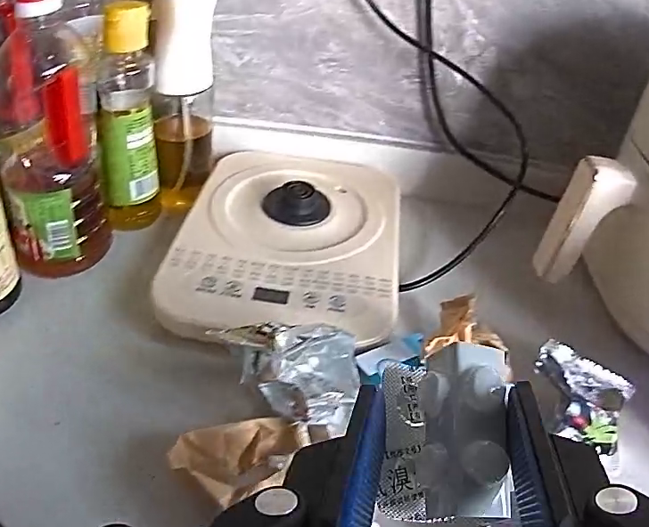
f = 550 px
[request] Which one is less deep in the scene, the point at 102,491 or the point at 61,328?
[reply] point at 102,491
[request] Depth reading at the point at 606,429, in inches? Just the number.
[reply] 11.1
[request] Answer this for the image: the point at 26,78 closer to the camera than the point at 329,463? True or false?
[reply] False.
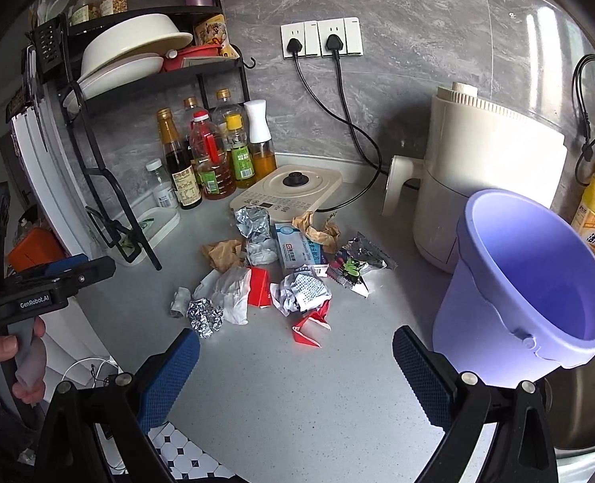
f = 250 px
[request] Which one is less deep in the scene, the point at 428,110 or the point at 226,54?
[reply] point at 428,110
[request] Depth reading at the point at 341,148, in inches? Just the number.
[reply] 21.0
[request] Answer this for the image: the point at 240,334 closer to the camera than the point at 216,421? True or false?
[reply] False.
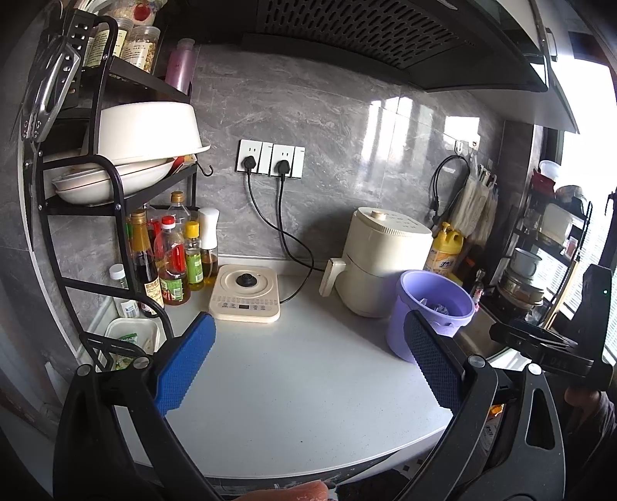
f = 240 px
[request] Which one is less deep in the scene, the point at 465,338 or the point at 413,390?
[reply] point at 413,390
[request] Depth reading at the point at 239,380, in inches? Just the number.
[reply] 14.8
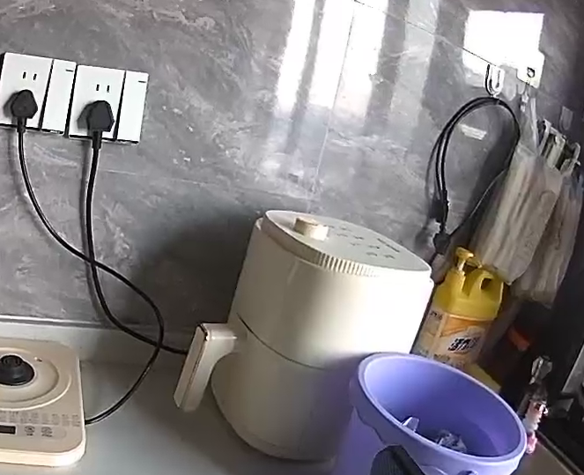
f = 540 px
[request] Which one is less deep in the scene, the point at 393,196 or the point at 85,244?
[reply] point at 85,244
[request] Depth reading at the point at 408,25, in inches? Just the number.
[reply] 29.8
